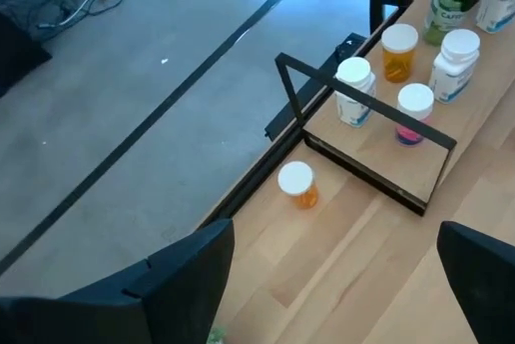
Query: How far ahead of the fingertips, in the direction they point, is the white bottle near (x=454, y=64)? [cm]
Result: 30.7 cm.
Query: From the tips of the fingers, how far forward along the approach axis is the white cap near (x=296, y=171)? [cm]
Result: 29.3 cm.
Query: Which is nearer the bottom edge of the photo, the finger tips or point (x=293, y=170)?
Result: The finger tips.
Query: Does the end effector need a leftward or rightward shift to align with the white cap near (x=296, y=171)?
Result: Left.
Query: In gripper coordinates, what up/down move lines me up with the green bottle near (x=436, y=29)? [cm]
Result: Up by 10.4 cm.
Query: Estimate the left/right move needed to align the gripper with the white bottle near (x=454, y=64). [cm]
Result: Right by 16.3 cm.
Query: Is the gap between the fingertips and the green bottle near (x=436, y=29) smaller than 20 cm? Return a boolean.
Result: False
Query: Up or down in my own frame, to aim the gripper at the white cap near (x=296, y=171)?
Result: Down.
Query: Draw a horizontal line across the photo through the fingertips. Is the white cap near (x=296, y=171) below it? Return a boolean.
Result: False.
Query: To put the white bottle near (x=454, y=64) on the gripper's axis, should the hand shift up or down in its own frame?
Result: Up.
